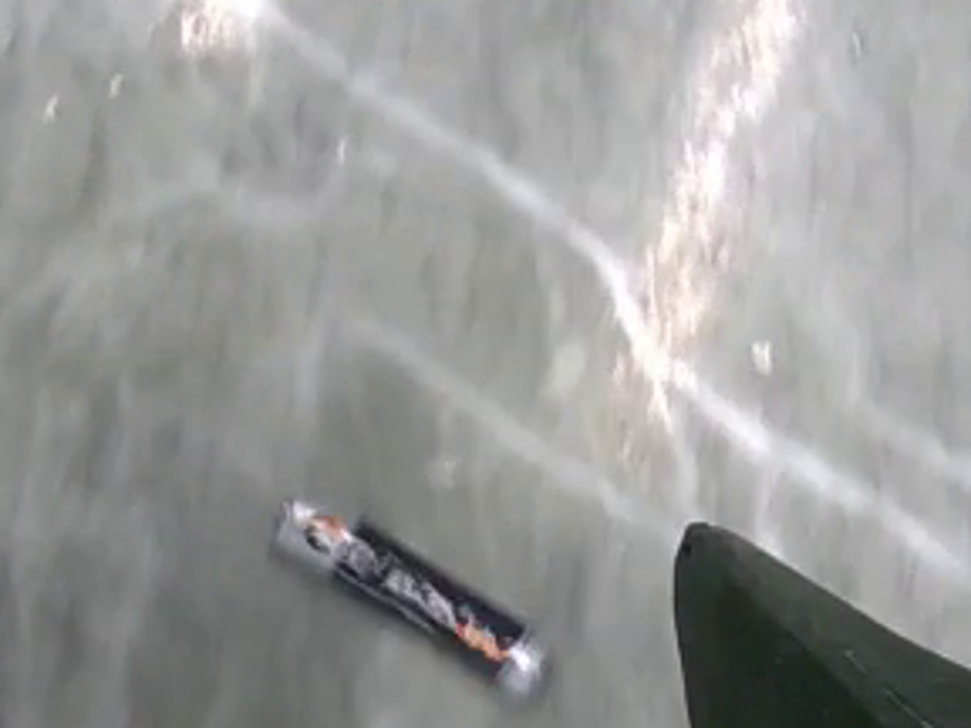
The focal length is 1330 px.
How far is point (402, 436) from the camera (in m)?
0.198
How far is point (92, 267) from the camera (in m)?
0.201
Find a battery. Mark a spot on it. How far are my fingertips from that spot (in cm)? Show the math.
Where the fingertips would meet: at (324, 565), depth ≈ 14.9 cm
Battery: at (328, 544), depth ≈ 19.8 cm
Ahead = object depth - fingertip depth = 19.8 - 14.9 = 4.9 cm
Right of the fingertips ≈ -0.1 cm
Down from the fingertips ≈ 0.3 cm
Straight-line distance = √(ahead² + right² + down²) = √(4.9² + (-0.1)² + 0.3²) = 4.9 cm
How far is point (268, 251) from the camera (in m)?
0.200
